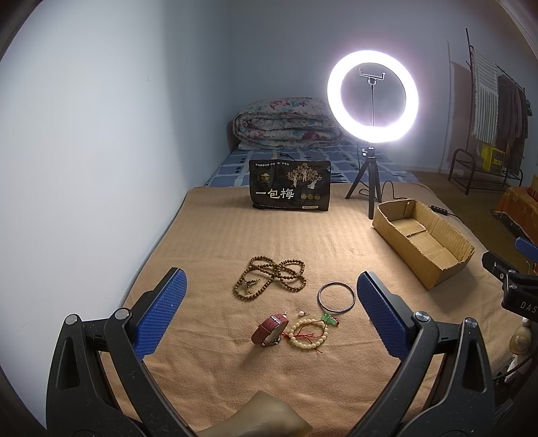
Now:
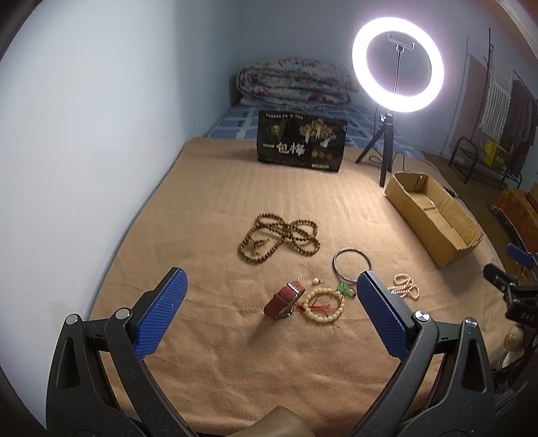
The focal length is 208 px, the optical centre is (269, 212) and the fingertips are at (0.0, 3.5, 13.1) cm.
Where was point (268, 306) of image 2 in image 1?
[254, 334]
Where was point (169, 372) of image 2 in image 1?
[173, 390]
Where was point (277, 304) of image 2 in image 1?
[262, 333]
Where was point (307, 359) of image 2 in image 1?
[292, 380]
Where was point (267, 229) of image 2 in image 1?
[259, 270]
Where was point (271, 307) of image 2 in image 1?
[257, 335]
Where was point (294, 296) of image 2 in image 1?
[276, 325]
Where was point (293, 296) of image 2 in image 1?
[275, 325]
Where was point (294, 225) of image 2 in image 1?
[283, 265]
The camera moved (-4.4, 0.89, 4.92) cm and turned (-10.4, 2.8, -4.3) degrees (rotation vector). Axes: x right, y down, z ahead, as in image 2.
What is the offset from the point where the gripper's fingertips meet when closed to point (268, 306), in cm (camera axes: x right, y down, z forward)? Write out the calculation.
Same point in image 1: (254, 334)
Lens distortion: too large to triangulate
Estimated depth ≈ 23.3 cm
Right of the camera ≈ -0.2 cm
Down from the camera ≈ 11.4 cm
From the fingertips = (right, down, depth) - fingertips = (-0.2, 11.4, 23.3) - (0.0, 3.5, 13.1) = (-0.2, 7.9, 10.2) cm
Between the fingers? no
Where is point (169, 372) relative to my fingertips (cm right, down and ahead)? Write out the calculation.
Same point in image 1: (173, 390)
Lens distortion: too large to triangulate
Estimated depth ≈ 18.1 cm
Right of the camera ≈ -12.7 cm
Down from the camera ≈ 20.4 cm
From the fingertips = (right, down, depth) - fingertips = (-12.7, 20.4, 18.1) - (0.0, 3.5, 13.1) = (-12.7, 16.9, 5.0) cm
Between the fingers? no
